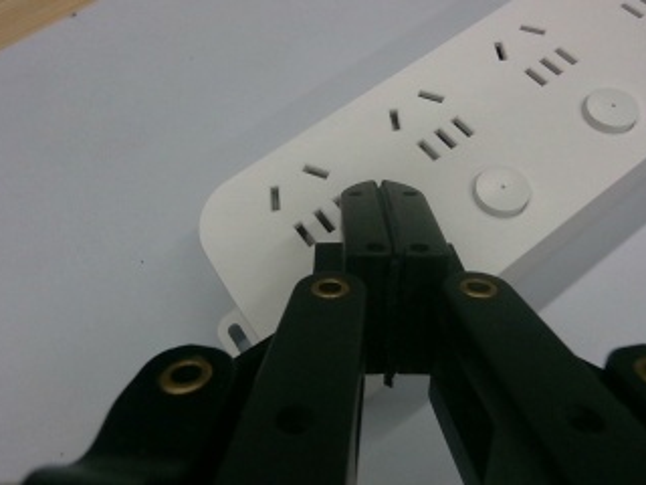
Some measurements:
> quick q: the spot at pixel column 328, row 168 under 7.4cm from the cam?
no
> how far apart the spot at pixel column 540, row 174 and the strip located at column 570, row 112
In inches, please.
1in
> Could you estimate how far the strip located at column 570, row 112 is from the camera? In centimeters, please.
12cm
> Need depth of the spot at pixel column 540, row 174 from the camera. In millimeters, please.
114mm
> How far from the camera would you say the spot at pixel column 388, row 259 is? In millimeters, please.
83mm
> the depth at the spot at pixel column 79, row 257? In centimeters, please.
16cm
